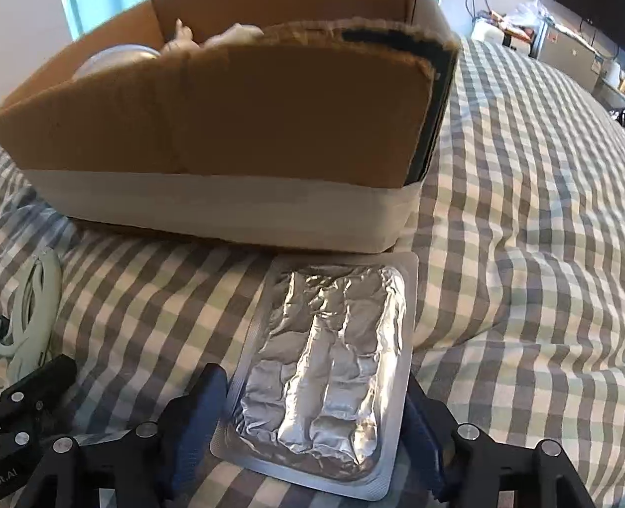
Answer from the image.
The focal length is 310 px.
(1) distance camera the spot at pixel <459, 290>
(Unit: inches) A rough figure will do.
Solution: approximately 5 inches
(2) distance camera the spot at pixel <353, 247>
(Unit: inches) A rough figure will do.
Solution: approximately 5 inches
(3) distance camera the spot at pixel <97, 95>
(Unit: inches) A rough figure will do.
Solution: approximately 3 inches
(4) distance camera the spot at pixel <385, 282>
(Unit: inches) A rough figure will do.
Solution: approximately 4 inches
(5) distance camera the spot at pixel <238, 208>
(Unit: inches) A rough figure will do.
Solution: approximately 4 inches
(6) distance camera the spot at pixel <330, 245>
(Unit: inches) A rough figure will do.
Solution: approximately 5 inches
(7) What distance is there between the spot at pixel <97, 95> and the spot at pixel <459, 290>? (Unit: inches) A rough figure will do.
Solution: approximately 6 inches
